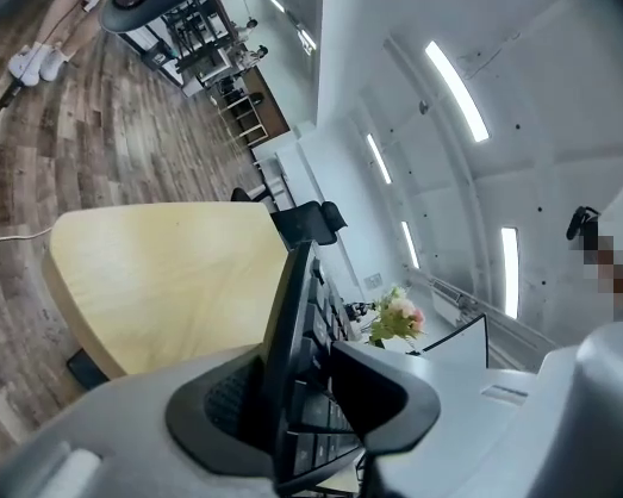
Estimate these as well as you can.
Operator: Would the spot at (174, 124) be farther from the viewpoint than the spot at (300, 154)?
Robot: no
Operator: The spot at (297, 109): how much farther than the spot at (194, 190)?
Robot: 319 cm
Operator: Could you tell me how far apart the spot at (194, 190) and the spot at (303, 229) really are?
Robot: 107 cm
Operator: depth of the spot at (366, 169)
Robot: 487 cm
